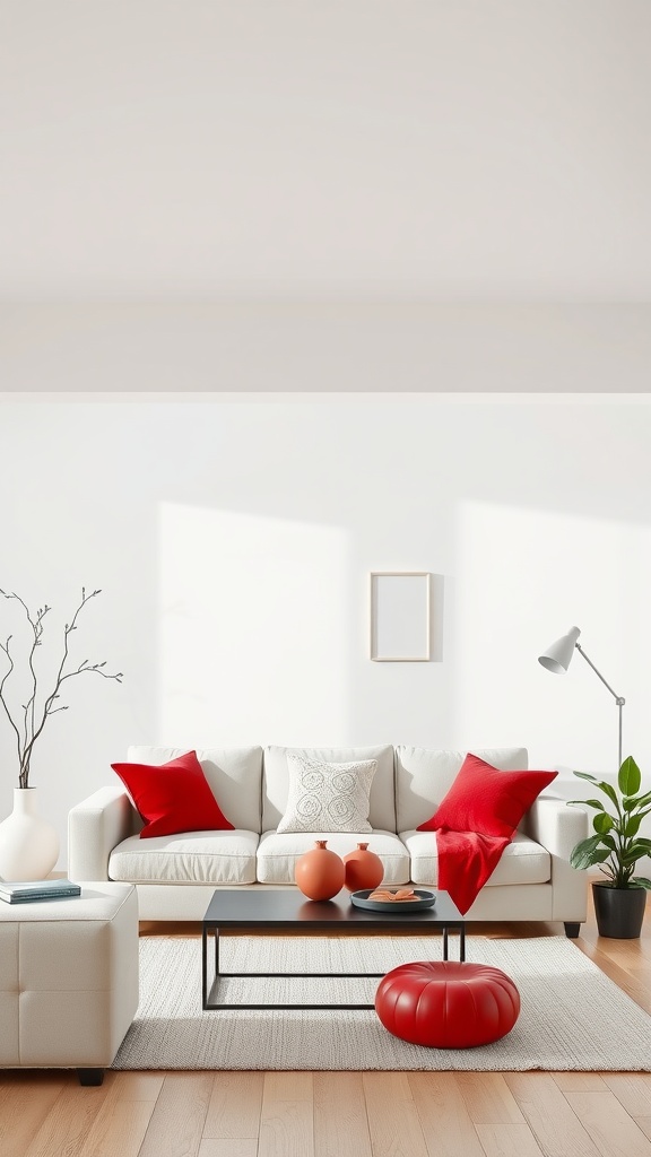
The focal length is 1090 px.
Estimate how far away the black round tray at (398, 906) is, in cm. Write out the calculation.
Edges: (350, 903), (436, 900)
Real span ≈ 31.3 cm
Span in the image = √((436 - 350)² + (903 - 900)²) = 86 px
Distance from the camera = focal length · real span / span in the image = 1090 · 31.3 / 86 = 396.7 cm
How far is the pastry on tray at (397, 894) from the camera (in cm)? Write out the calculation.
Edges: (369, 895), (419, 897)
Real span ≈ 18.9 cm
Span in the image = √((419 - 369)² + (897 - 895)²) = 50 px
Distance from the camera = focal length · real span / span in the image = 1090 · 18.9 / 50 = 412.0 cm
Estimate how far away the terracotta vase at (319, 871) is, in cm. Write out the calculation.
Edges: (319, 840), (319, 902)
Real span ≈ 23.2 cm
Span in the image = 902 - 840 = 62 px
Distance from the camera = focal length · real span / span in the image = 1090 · 23.2 / 62 = 407.9 cm
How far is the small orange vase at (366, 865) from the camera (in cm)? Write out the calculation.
Edges: (364, 842), (364, 891)
Real span ≈ 19.0 cm
Span in the image = 891 - 842 = 49 px
Distance from the camera = focal length · real span / span in the image = 1090 · 19.0 / 49 = 422.7 cm
